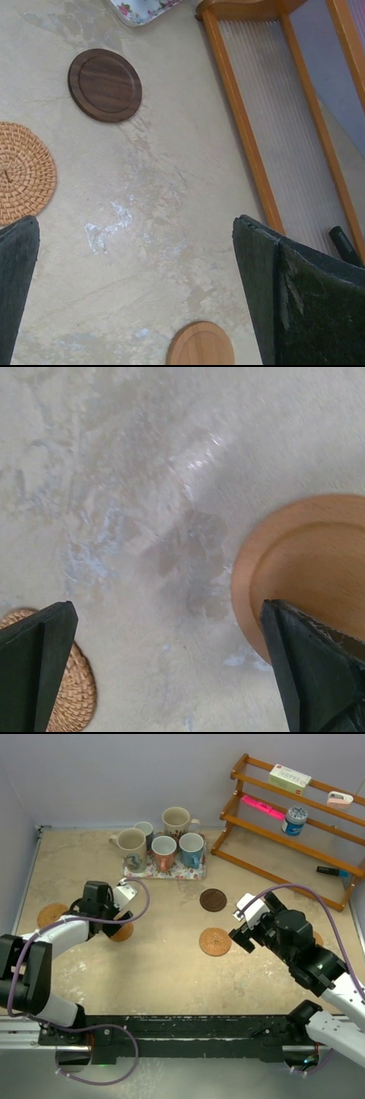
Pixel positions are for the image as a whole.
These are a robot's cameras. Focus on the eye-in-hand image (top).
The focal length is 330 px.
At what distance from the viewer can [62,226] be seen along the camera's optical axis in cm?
31.7

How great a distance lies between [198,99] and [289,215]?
0.214m

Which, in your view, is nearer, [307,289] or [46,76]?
[307,289]

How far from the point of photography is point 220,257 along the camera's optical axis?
42.1cm

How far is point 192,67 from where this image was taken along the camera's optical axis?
46.0cm

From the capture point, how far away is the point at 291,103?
0.557 metres

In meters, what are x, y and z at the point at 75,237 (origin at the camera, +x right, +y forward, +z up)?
(-0.108, 0.323, -0.056)

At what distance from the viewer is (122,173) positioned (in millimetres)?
367

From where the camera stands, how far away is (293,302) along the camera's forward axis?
0.319 feet

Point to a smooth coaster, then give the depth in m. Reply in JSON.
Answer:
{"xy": [199, 345], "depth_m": 0.374}

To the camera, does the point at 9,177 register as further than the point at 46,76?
No

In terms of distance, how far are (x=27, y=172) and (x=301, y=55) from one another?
48.3 cm

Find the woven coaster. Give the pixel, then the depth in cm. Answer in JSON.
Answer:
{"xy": [2, 172], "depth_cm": 28.9}

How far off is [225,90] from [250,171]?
12.1cm

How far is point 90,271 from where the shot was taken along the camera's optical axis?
1.065 ft

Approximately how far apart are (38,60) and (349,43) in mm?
330

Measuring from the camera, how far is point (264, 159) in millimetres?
496

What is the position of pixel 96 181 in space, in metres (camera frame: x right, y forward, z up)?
(-0.093, 0.347, 0.001)

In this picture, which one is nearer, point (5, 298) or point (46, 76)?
point (5, 298)
